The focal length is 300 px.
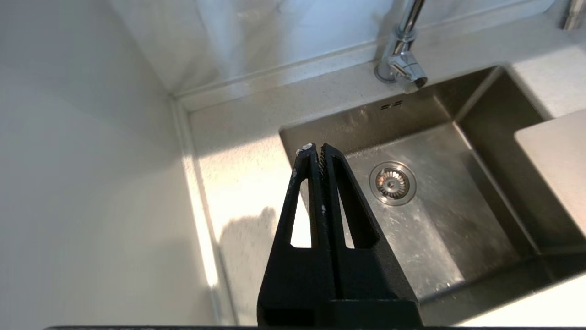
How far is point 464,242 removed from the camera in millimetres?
675

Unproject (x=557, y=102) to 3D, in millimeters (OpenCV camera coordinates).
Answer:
(547, -135, 599)

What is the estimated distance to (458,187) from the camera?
0.730 metres

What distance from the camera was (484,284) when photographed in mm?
582

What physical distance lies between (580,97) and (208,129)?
0.758 metres

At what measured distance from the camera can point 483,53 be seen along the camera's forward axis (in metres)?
0.654

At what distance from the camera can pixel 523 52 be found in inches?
25.80

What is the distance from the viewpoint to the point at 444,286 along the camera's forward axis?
636 mm

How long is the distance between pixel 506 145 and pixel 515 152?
0.087 ft

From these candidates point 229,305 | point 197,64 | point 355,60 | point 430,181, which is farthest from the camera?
point 430,181

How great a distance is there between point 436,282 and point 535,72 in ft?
1.646

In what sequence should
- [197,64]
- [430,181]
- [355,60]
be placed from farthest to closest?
[430,181]
[355,60]
[197,64]

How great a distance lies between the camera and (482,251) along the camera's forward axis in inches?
26.21

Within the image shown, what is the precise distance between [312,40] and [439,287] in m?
0.575

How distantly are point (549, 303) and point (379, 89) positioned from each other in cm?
45.0

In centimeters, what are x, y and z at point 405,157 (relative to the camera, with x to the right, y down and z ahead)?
(29.7, -3.0, 76.5)

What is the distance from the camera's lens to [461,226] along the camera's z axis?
0.691 meters

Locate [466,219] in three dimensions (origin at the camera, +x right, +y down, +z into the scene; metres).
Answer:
(0.417, 0.119, 0.698)

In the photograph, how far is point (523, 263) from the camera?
0.635m

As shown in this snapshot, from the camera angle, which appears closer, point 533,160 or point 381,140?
point 533,160

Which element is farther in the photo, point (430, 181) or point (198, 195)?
point (430, 181)

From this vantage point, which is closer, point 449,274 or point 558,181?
point 558,181

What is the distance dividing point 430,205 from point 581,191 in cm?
26.9
